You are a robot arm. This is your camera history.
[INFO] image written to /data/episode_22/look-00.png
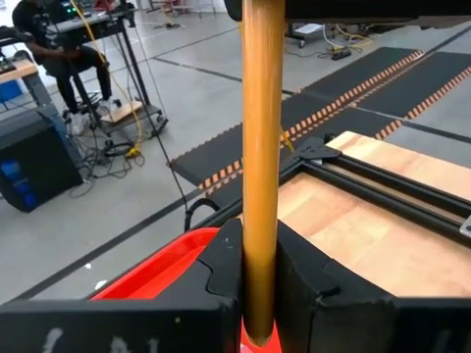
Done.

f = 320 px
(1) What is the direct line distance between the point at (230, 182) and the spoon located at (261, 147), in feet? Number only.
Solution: 6.2
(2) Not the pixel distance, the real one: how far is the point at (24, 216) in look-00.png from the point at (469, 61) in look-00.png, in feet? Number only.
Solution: 12.9
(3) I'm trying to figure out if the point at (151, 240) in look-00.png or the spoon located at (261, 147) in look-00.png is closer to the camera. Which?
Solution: spoon located at (261, 147) in look-00.png
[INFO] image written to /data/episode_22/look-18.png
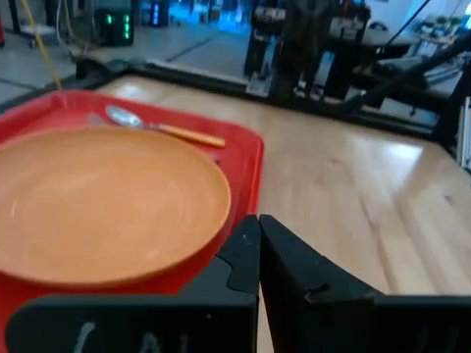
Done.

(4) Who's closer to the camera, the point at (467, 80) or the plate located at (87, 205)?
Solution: plate located at (87, 205)
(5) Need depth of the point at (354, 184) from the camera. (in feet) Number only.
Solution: 1.6
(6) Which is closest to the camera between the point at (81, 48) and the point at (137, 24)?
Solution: point at (81, 48)
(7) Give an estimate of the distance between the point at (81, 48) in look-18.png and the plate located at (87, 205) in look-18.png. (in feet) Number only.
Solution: 15.1
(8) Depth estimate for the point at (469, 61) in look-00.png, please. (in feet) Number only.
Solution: 9.8
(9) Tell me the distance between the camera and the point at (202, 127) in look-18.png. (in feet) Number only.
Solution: 1.7
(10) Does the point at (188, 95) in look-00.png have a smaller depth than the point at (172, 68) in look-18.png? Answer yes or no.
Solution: no
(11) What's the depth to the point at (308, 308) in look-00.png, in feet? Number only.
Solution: 0.2
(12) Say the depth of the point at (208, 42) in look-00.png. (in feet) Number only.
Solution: 16.9
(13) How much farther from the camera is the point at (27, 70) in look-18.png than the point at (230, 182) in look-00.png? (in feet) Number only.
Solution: 3.5
